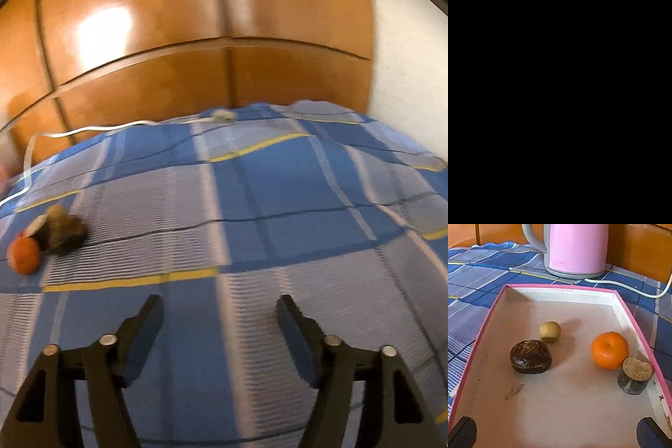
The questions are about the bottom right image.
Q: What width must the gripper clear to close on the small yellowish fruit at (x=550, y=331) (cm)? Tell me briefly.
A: The small yellowish fruit at (x=550, y=331) measures 2.7 cm across.
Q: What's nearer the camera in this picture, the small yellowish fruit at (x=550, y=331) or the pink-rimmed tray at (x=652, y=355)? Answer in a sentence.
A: From the camera's viewpoint, the closer of the small yellowish fruit at (x=550, y=331) and the pink-rimmed tray at (x=652, y=355) is the pink-rimmed tray.
